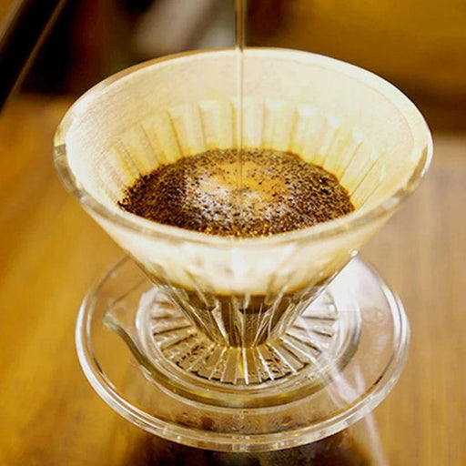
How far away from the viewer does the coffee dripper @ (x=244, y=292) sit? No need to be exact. 34 cm
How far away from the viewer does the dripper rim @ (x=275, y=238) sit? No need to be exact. 31 cm
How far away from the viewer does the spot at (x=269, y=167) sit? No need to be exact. 38 cm
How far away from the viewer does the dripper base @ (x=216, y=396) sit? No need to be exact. 36 cm
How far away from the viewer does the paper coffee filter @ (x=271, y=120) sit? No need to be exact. 39 cm
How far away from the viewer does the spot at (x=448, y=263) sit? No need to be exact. 41 cm
